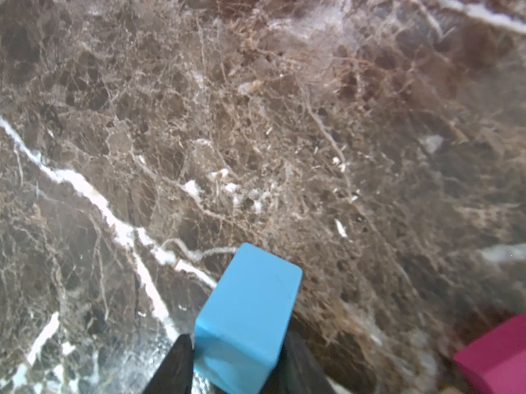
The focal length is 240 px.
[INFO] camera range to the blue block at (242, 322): 8.3 cm
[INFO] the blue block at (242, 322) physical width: 2.9 cm
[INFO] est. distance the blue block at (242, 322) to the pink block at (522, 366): 8.4 cm
